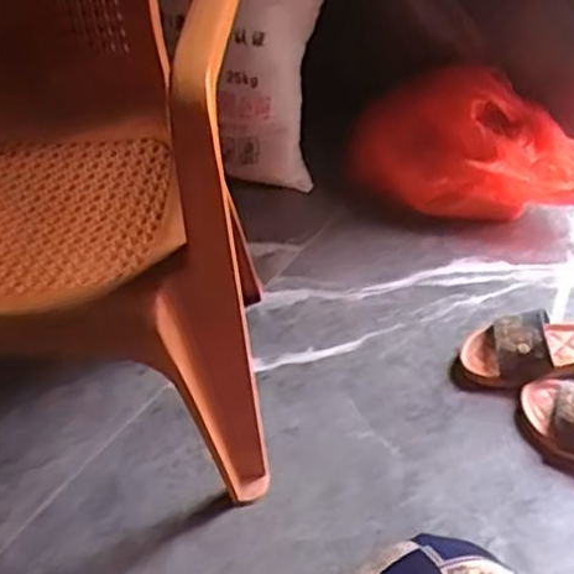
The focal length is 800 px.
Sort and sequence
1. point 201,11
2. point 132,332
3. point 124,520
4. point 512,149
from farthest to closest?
point 512,149 > point 124,520 > point 132,332 > point 201,11

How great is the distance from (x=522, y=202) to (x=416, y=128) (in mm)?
189

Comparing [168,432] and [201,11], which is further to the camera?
[168,432]

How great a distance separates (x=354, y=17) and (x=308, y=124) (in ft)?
0.555

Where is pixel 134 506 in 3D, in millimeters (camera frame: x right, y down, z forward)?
(-170, 244, 907)

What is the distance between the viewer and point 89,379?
1.040 metres

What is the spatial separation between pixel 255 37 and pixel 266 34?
0.016 metres

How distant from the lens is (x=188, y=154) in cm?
59.7

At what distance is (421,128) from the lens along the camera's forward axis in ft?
3.671

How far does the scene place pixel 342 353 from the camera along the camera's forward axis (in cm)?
103.1

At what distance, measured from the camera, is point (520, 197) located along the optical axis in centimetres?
114.5

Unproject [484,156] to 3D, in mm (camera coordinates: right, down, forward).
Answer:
(278, -184, 1120)

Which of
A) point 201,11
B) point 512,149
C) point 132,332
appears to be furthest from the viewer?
point 512,149

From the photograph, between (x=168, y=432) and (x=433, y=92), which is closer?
(x=168, y=432)

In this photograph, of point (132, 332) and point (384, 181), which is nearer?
point (132, 332)

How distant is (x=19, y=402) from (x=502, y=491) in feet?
2.005

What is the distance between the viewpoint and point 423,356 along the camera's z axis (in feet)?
3.279

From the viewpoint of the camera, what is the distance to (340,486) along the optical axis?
35.60 inches

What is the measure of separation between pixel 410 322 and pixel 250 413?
293 mm

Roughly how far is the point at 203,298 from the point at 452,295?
0.460 meters

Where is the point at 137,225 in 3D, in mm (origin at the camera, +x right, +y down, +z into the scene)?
(-139, -57, 758)

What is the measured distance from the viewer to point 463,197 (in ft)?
3.723

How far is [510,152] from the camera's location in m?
1.121
